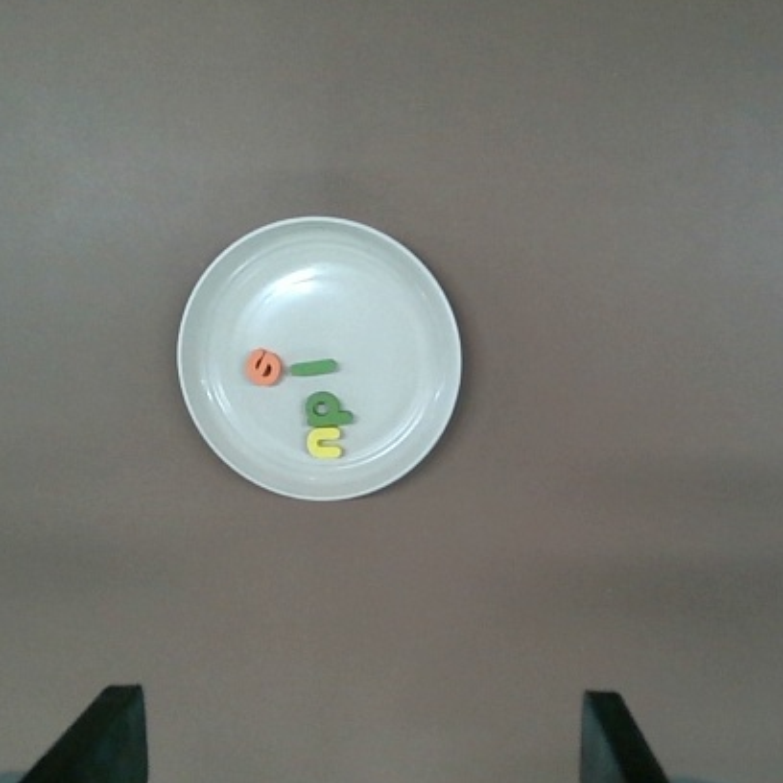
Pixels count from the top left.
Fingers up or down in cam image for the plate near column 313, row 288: Up
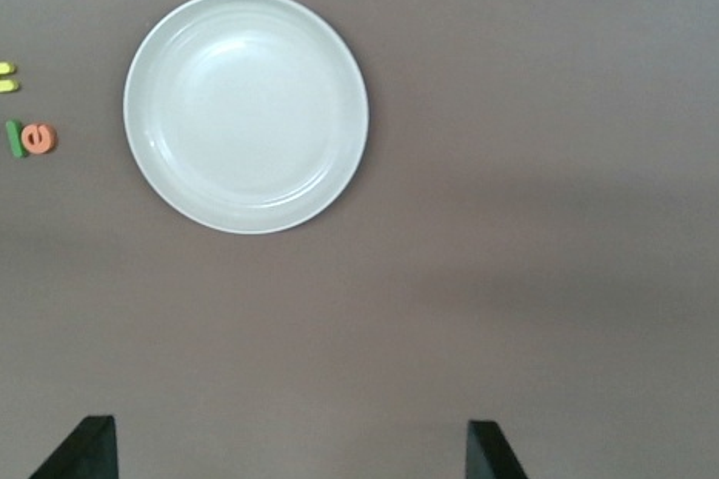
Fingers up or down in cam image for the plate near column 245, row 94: Up
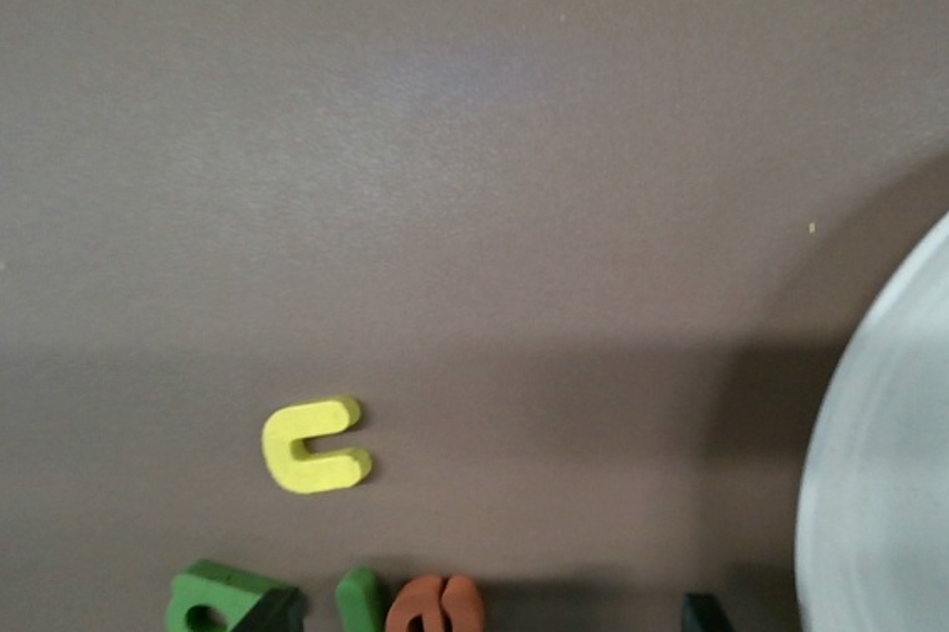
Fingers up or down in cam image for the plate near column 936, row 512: Up
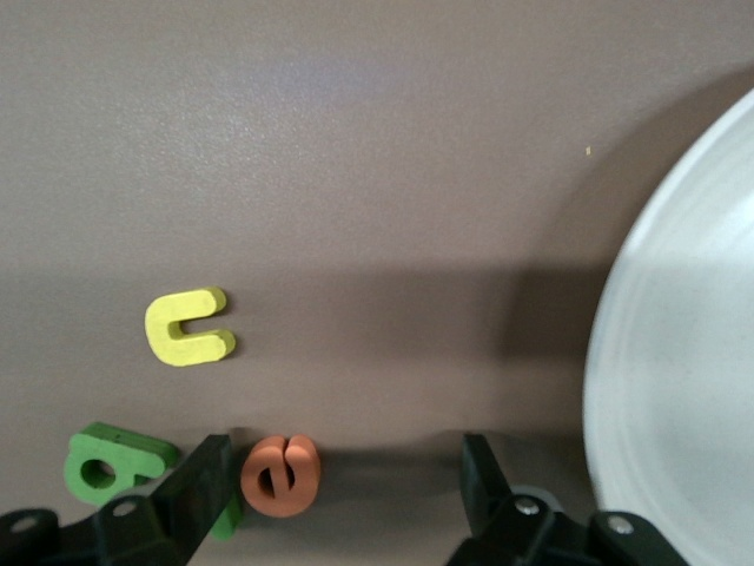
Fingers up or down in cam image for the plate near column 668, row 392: Up
